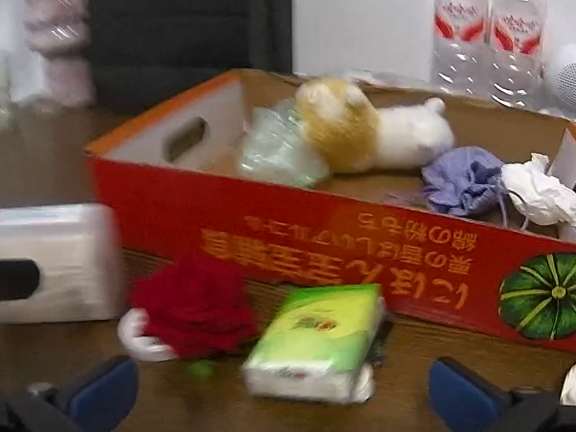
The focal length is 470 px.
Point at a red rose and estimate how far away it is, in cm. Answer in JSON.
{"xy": [195, 306], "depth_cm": 21.7}
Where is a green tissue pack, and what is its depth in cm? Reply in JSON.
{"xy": [316, 344], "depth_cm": 20.2}
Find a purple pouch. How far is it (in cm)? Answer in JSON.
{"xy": [462, 180], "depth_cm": 30.5}
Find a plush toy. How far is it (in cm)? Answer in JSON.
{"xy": [365, 136], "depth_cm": 34.5}
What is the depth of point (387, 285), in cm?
24.6
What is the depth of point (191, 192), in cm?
25.8
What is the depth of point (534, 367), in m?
0.22
